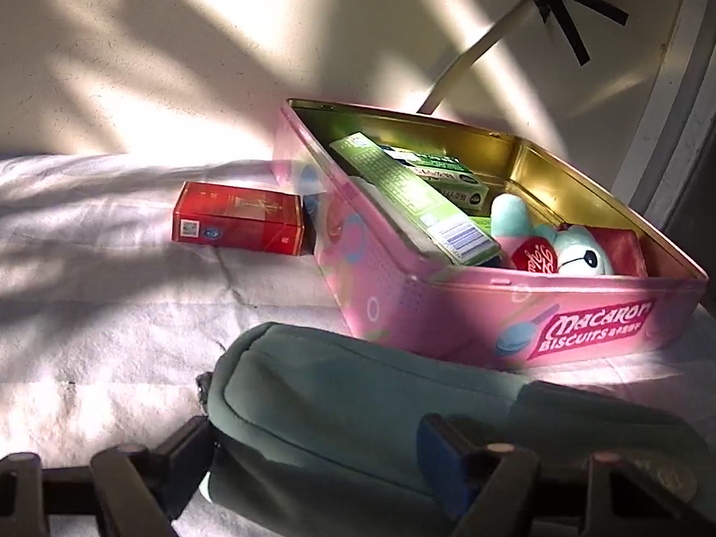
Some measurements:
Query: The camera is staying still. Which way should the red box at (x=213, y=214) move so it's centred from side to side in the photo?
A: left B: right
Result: B
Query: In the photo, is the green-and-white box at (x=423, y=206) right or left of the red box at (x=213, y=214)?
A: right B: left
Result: A
